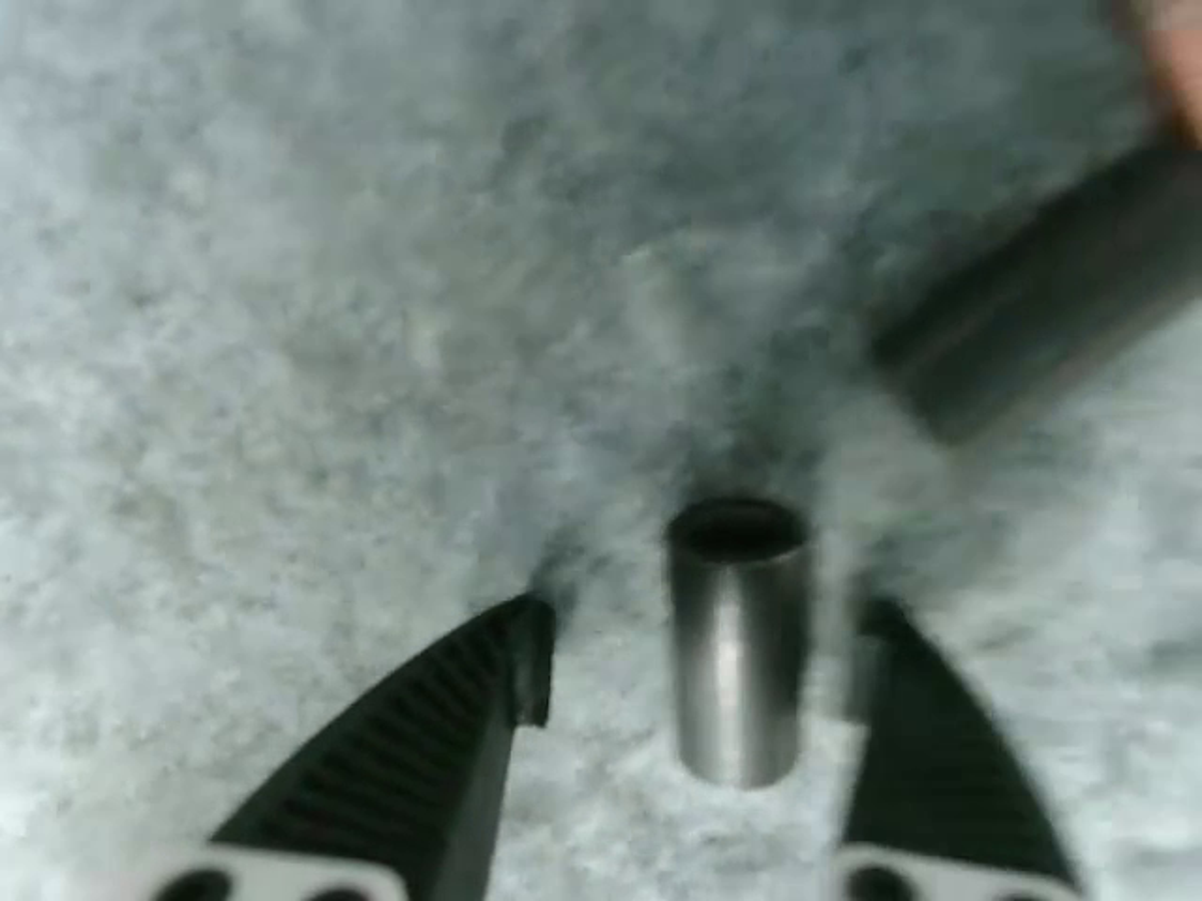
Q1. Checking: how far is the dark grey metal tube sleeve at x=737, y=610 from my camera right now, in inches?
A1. 4.2

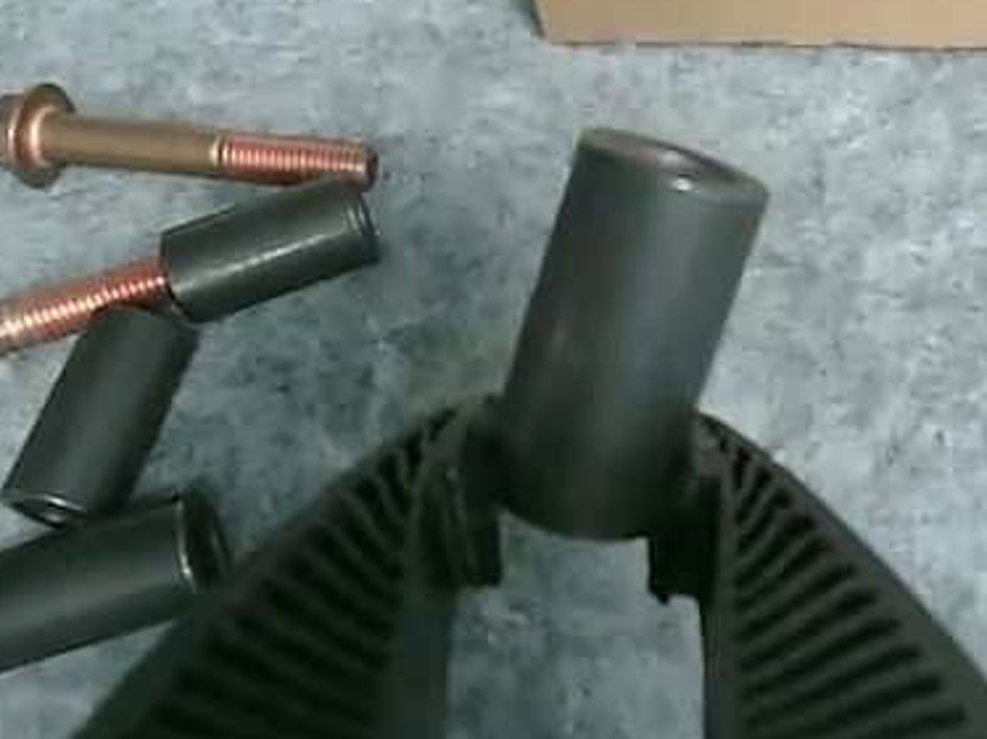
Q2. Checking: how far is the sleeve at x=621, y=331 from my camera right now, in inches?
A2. 4.3

